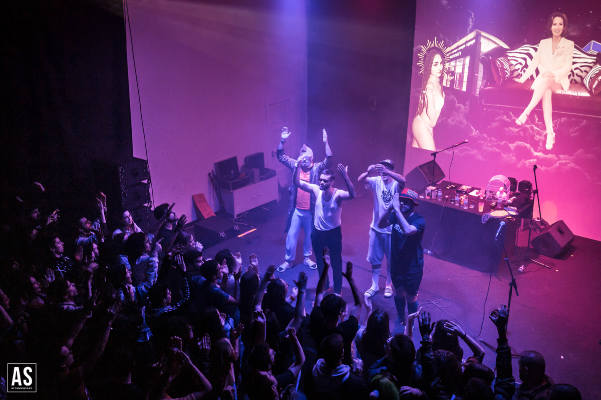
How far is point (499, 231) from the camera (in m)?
5.469
